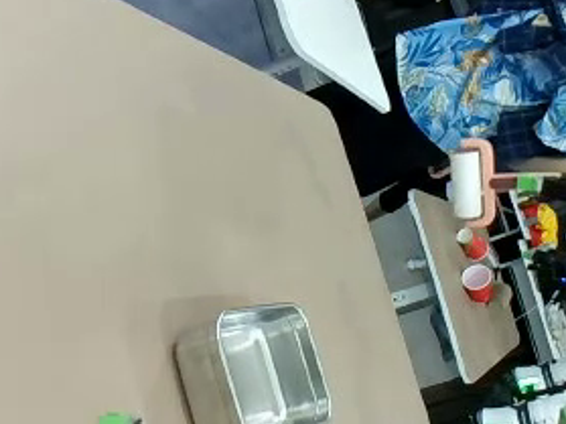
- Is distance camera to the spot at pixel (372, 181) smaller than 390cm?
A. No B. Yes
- B
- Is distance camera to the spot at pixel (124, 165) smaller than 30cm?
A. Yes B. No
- B
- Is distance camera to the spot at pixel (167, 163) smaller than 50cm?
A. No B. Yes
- A
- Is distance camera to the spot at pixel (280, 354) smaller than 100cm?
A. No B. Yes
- B
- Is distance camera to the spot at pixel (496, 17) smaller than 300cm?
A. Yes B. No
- A
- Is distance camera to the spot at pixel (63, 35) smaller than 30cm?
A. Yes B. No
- B
